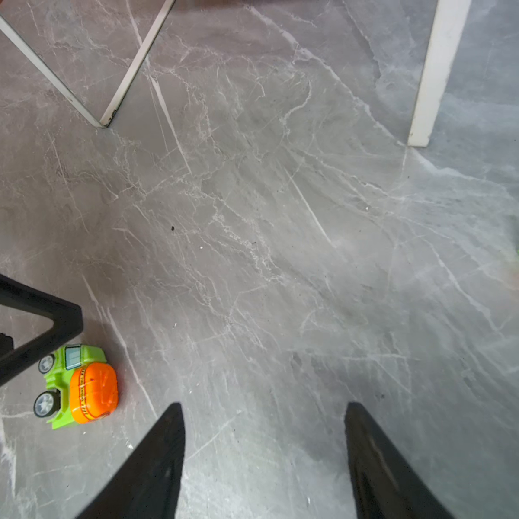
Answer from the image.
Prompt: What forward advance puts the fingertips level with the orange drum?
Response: ~5.9 centimetres

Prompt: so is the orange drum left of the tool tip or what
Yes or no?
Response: yes

